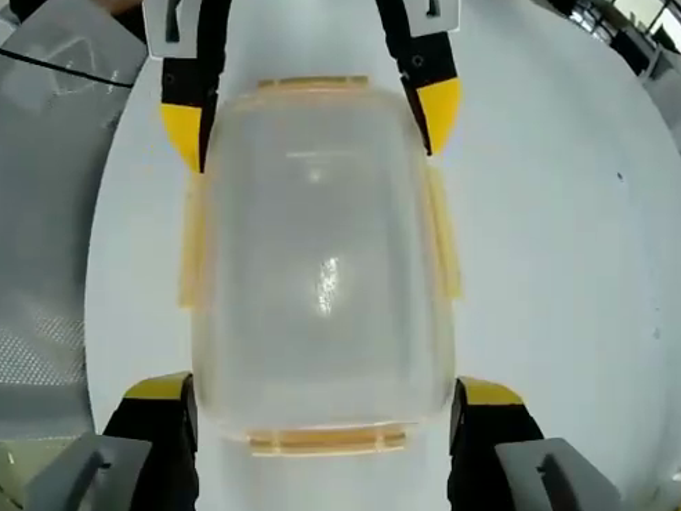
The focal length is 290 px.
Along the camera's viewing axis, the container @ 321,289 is 16.4 centimetres out.
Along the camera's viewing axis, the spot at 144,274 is 17.9 centimetres out.
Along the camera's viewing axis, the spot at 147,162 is 20.3 centimetres out.
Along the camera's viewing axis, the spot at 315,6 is 27.6 centimetres out.
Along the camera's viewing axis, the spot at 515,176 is 22.3 centimetres out.
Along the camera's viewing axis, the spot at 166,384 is 8.3 centimetres out.
